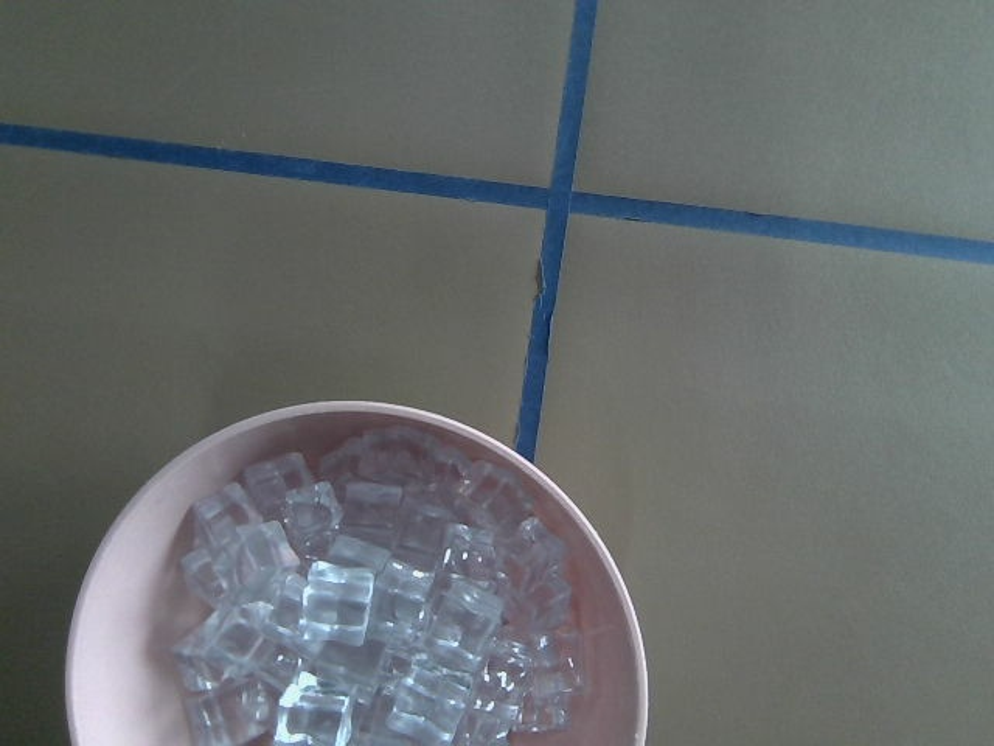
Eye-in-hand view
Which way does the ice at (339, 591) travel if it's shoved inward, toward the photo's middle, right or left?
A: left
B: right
B
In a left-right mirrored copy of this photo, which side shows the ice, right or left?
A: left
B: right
B
